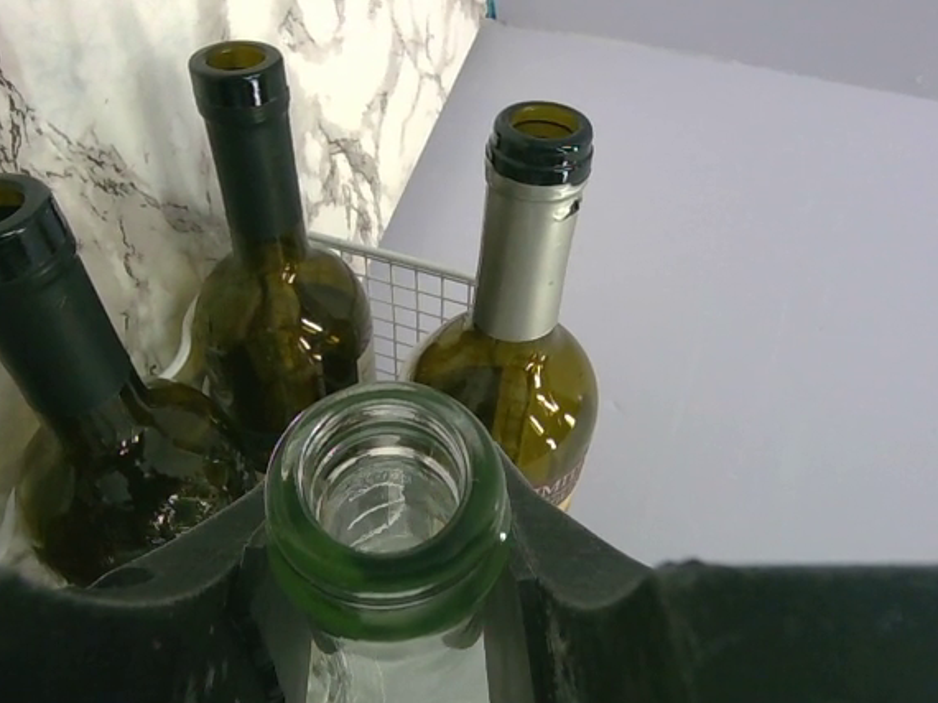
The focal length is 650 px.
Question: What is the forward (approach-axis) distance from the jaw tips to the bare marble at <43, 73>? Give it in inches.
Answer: 4.3in.

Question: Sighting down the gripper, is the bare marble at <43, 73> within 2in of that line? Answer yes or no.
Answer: No.

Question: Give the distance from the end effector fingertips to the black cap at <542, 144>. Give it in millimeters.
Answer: 86mm.

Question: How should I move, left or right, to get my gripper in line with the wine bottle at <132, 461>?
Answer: Left.

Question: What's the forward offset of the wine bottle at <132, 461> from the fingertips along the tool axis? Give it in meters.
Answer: 0.019m.

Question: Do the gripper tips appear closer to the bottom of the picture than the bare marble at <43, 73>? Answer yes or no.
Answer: Yes.

